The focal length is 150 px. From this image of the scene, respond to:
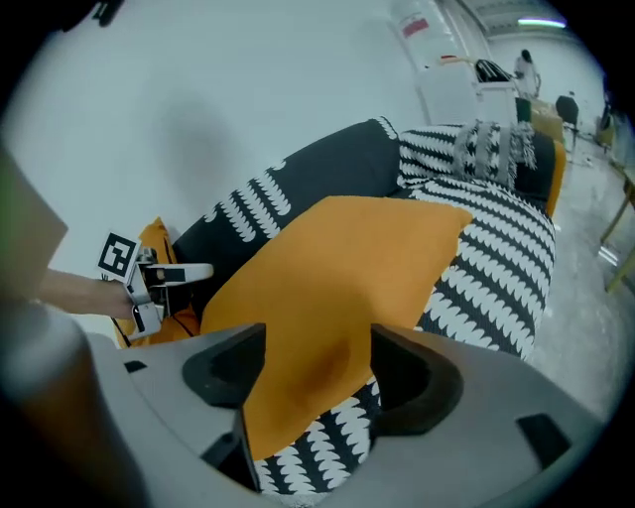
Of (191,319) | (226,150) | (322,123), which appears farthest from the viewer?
(322,123)

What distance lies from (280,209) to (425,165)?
55.9 cm

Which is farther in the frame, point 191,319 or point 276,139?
point 276,139

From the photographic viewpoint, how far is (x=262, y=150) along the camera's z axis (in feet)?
1.418

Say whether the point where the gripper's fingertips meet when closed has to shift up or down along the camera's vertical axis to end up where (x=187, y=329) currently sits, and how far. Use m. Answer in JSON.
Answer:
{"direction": "down", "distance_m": 0.134}

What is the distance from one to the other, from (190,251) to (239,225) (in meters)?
0.189

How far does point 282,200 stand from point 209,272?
11.88 inches

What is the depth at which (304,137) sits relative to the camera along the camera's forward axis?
1.524 ft

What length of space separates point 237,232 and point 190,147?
1.067ft

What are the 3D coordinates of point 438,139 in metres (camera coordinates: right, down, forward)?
(0.414, -0.370, 0.352)

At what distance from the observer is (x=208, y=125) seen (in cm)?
33.0

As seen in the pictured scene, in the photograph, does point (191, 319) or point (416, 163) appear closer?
point (191, 319)

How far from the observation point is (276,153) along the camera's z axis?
45.4cm

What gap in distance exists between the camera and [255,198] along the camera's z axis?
1.374 ft

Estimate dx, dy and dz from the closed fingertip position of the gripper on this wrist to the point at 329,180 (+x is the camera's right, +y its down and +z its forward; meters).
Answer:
(0.055, -0.278, 0.357)

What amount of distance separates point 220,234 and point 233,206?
0.093 metres

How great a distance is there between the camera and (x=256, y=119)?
0.382m

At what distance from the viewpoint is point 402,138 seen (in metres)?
0.478

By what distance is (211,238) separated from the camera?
408mm

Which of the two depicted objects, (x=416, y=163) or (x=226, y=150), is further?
(x=416, y=163)

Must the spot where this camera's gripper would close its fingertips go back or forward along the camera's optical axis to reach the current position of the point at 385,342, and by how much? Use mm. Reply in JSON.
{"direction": "back", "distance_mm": 34}

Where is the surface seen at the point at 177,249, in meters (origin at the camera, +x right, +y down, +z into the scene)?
(-0.464, 0.002, 0.400)

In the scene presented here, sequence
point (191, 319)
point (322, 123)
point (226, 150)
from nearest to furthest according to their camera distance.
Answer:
point (191, 319)
point (226, 150)
point (322, 123)

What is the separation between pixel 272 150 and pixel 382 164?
0.406 metres

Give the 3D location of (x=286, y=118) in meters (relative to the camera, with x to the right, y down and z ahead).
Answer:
(-0.099, -0.447, 0.414)

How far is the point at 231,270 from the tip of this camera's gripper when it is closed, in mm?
419

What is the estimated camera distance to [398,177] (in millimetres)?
545
